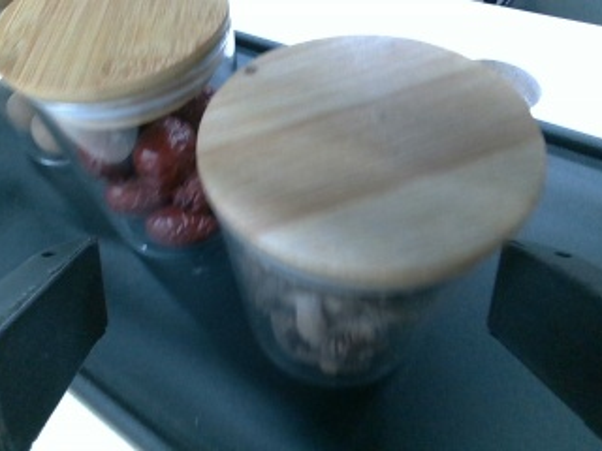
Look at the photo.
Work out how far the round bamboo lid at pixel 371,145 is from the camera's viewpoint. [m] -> 0.081
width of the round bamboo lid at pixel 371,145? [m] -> 0.065
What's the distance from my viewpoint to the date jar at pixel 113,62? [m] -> 0.101
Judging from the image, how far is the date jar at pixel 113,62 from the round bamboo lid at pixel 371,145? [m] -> 0.066
